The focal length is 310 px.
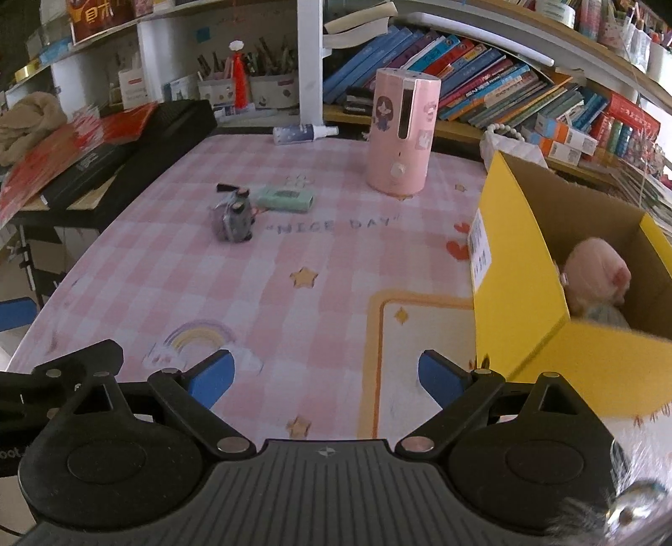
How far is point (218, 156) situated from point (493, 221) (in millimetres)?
442

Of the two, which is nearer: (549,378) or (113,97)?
(549,378)

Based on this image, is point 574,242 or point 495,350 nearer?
point 495,350

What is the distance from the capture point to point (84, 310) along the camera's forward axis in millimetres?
258

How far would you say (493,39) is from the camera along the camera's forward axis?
38.5 centimetres

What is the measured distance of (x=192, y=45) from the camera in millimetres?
645

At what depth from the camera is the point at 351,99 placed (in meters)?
0.527

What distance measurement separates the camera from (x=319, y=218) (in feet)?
1.180

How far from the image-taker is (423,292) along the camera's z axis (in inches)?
11.16

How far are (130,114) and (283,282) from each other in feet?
1.912

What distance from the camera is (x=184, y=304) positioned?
0.269 meters

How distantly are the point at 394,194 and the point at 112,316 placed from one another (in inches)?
14.26

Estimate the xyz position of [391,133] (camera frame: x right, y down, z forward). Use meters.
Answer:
(0.081, -0.174, 0.342)

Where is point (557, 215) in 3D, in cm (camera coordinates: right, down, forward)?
(25.9, -7.1, 27.3)

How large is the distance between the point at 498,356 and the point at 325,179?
1.073 feet

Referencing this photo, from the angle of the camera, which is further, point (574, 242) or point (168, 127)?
point (168, 127)

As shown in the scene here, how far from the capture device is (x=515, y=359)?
6.39 inches

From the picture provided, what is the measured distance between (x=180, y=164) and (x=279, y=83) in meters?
0.321

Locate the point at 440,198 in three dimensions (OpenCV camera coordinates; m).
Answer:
(0.161, -0.111, 0.402)

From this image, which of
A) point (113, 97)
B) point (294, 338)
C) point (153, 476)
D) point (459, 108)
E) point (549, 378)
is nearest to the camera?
point (153, 476)

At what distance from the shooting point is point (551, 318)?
13.0cm

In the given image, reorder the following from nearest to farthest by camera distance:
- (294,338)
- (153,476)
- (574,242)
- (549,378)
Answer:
(153,476) → (549,378) → (294,338) → (574,242)

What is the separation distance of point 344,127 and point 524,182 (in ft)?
1.252
